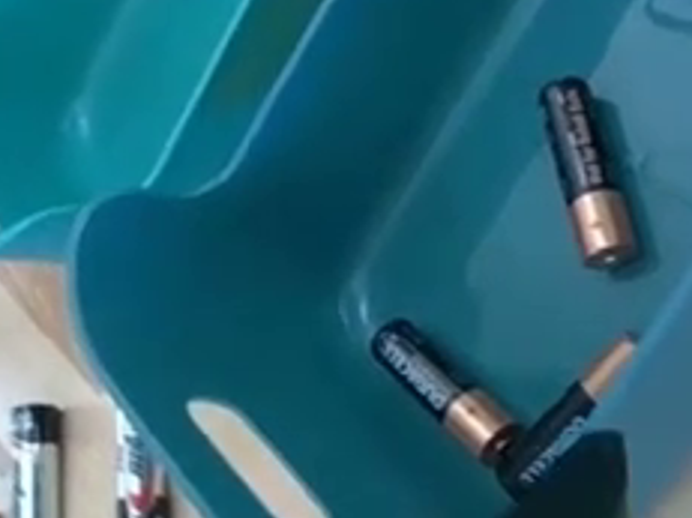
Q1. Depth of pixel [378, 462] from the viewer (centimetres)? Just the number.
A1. 23.9

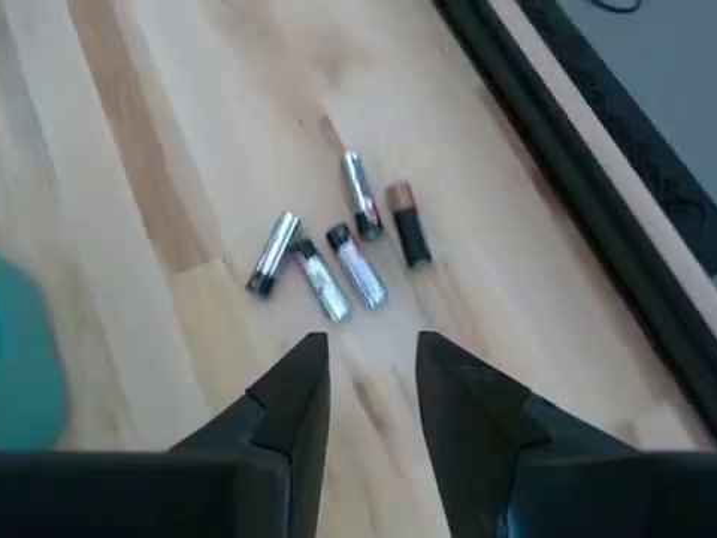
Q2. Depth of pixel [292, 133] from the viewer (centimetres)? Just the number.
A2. 30.1

